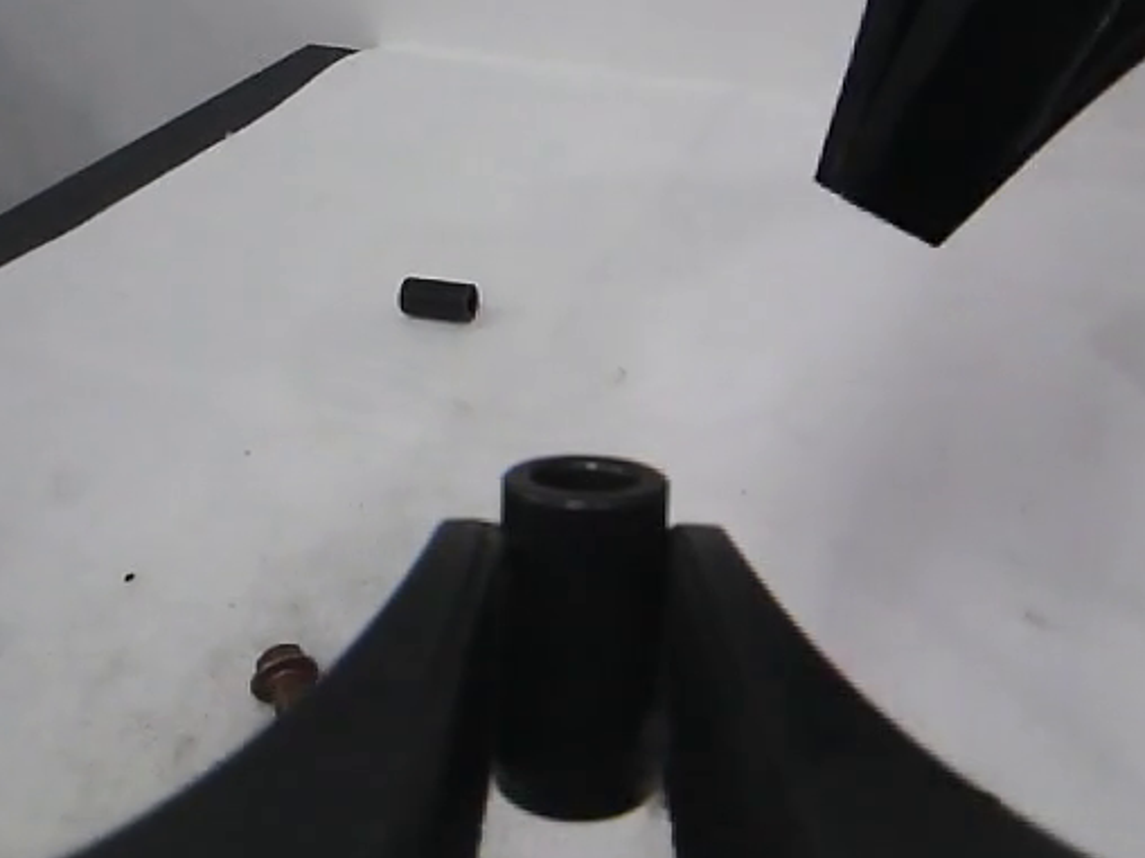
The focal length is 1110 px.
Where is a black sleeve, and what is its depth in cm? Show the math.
Position in the image: (582, 627)
Edges: (576, 821), (587, 456)
Size in pixels = sqrt((587 - 576)^2 + (821 - 456)^2) = 365 px
True size ≈ 3.5 cm
Depth = focal length * true size / size in pixels = 1110 * 3.5 / 365 = 10.6 cm
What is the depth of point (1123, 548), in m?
0.370
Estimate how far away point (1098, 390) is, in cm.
43.8
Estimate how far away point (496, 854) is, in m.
0.296
